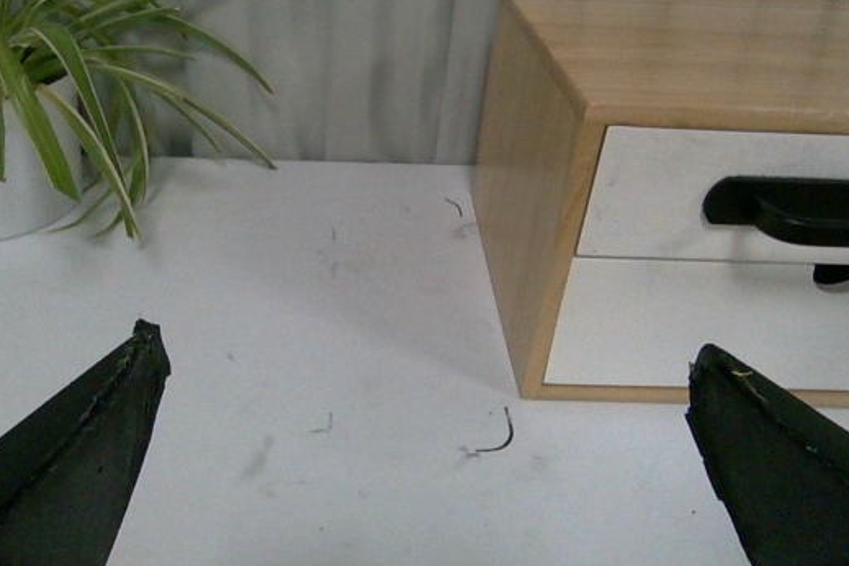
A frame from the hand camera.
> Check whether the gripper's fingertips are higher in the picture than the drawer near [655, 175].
no
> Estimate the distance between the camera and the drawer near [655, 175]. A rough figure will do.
34 cm
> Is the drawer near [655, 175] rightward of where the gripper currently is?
yes
